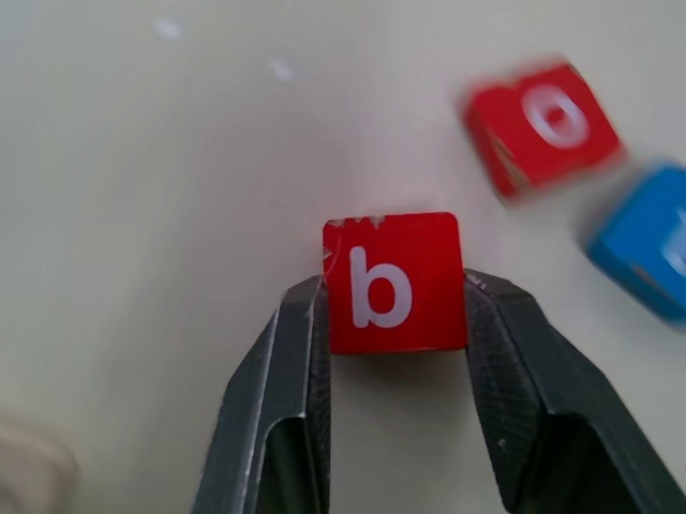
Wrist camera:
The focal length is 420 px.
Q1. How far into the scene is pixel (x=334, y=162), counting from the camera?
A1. The camera is 11.5 centimeters from pixel (x=334, y=162).

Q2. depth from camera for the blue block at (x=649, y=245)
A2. Roughly 10.1 centimeters from the viewpoint.

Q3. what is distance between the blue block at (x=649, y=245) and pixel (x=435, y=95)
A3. Estimated: 6.7 centimeters.

